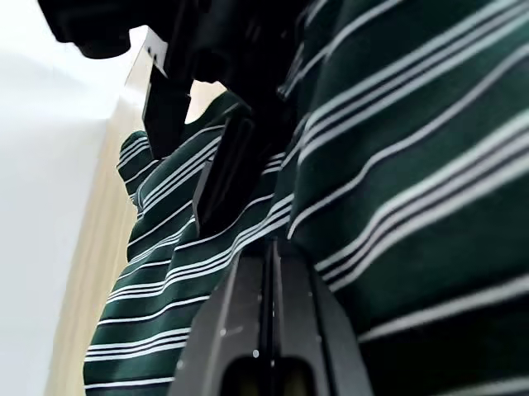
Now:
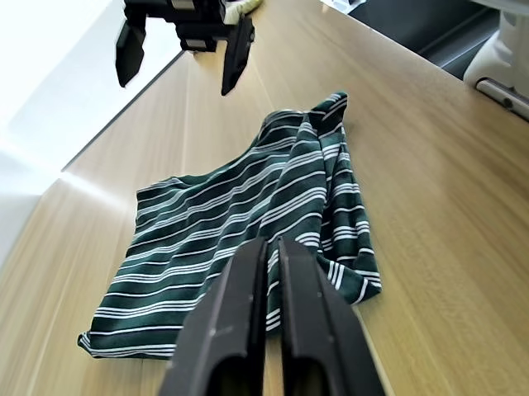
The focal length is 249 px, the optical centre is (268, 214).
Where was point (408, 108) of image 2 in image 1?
out of view
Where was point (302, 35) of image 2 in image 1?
out of view
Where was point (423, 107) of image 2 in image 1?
out of view
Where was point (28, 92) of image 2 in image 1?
out of view
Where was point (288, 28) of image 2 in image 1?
out of view
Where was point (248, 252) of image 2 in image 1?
on the gripper
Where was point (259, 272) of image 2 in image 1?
on the gripper
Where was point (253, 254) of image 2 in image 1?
on the gripper
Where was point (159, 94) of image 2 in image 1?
out of view
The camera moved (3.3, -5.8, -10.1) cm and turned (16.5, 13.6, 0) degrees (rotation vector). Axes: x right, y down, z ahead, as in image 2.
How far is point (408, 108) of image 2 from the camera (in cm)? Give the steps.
In image 1: out of view, so can't triangulate
Estimated depth ~ 22.1 cm
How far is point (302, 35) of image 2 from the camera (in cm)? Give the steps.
In image 1: out of view, so can't triangulate
Estimated depth ~ 40.0 cm
